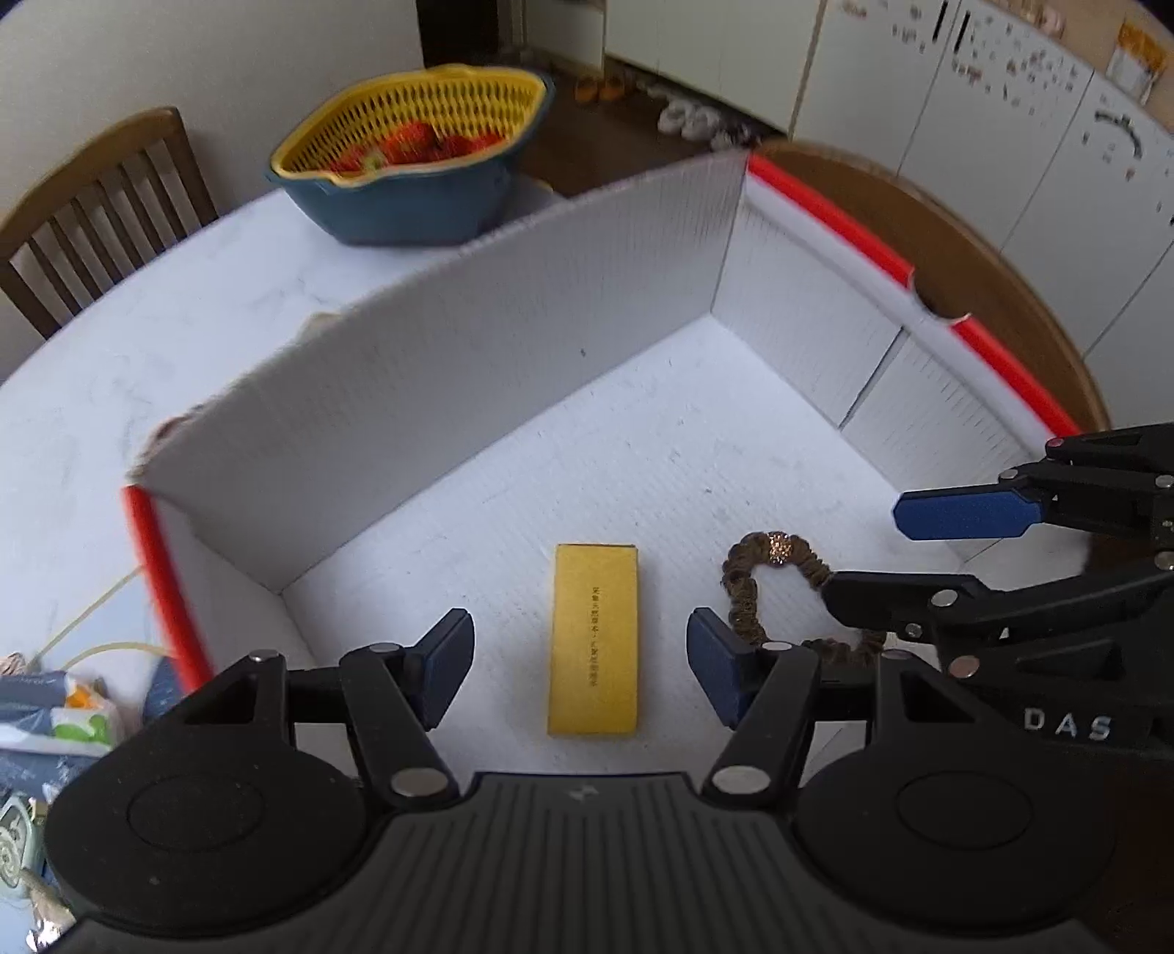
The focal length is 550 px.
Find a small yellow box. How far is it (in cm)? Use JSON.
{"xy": [593, 639], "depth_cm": 18.7}
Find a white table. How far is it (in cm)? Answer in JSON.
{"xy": [147, 307], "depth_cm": 31.4}
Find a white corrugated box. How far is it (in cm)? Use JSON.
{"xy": [478, 366], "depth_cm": 21.2}
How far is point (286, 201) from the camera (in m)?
0.366
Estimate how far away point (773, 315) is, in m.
0.262
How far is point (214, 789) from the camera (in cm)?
5.0
